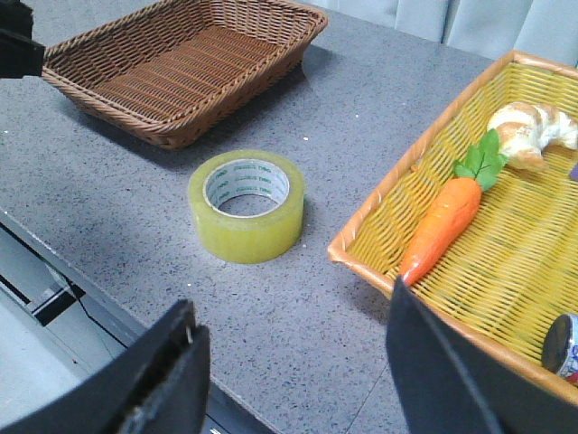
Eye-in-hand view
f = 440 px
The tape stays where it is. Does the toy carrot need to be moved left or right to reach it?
left
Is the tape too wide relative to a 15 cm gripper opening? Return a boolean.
false
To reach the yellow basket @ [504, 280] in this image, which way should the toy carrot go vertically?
down
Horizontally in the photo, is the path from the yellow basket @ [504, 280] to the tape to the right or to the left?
left
